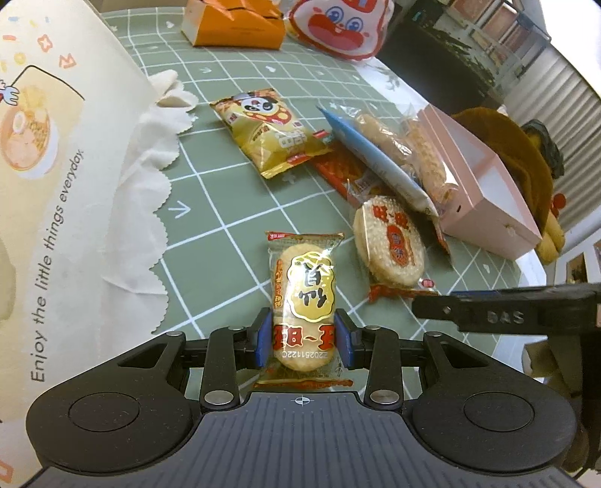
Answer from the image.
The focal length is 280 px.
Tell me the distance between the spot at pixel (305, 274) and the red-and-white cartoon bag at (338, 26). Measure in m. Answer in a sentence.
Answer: That's roughly 0.528 m.
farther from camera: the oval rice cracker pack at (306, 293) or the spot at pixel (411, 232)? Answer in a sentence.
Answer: I'd go with the spot at pixel (411, 232).
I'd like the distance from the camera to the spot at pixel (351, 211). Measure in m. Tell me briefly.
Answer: 0.252 m from the camera.
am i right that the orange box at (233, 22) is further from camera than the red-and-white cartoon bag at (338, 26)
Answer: No
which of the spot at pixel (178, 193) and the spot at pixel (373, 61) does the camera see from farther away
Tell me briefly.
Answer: Probably the spot at pixel (373, 61).
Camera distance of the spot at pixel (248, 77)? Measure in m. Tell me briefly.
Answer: Roughly 0.308 m from the viewpoint.
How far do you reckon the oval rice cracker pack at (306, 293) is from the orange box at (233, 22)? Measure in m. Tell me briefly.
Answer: Roughly 0.397 m.
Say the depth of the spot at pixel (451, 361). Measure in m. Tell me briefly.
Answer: Maybe 0.077 m.
